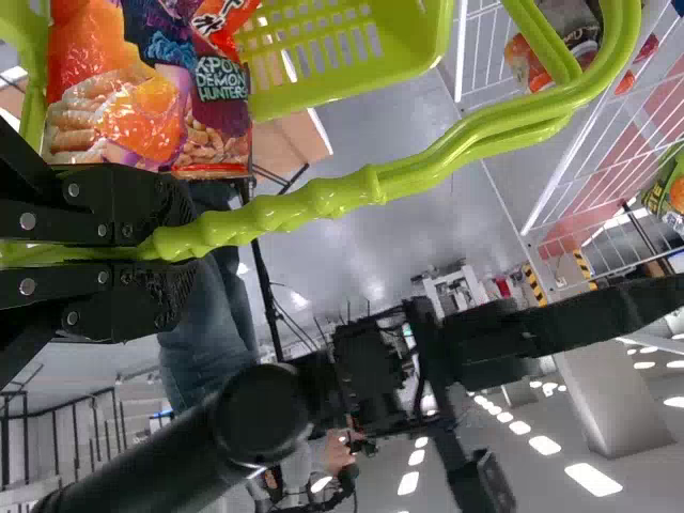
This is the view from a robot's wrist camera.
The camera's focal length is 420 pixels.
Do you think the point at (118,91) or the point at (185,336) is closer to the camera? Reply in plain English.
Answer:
Looking at the point at (118,91) and the point at (185,336), what sits nearer the lens is the point at (118,91).
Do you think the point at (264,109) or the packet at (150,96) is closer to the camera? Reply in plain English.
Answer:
Looking at the point at (264,109) and the packet at (150,96), what sits nearer the lens is the packet at (150,96).
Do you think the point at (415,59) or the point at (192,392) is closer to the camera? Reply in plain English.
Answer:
Looking at the point at (415,59) and the point at (192,392), what sits nearer the lens is the point at (415,59).
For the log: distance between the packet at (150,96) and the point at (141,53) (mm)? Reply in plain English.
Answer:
Measured in 3D, the distance from the packet at (150,96) to the point at (141,53) is 25mm.
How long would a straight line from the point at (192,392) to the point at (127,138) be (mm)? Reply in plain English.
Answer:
Straight-line distance, the point at (192,392) to the point at (127,138): 908mm.
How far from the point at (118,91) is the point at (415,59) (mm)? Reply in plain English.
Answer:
The distance separating the point at (415,59) and the point at (118,91) is roughly 246mm.
